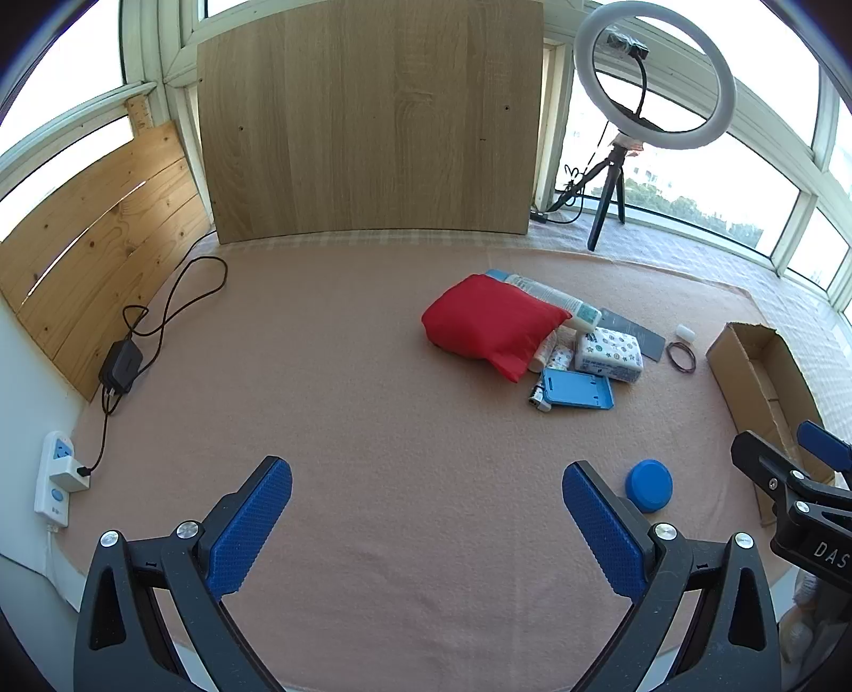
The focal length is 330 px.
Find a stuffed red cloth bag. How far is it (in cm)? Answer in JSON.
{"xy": [486, 318], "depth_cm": 29.9}
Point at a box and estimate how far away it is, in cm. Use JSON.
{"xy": [605, 352], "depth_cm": 29.6}
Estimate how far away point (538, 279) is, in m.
0.412
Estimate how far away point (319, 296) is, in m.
0.389
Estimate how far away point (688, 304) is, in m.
0.399
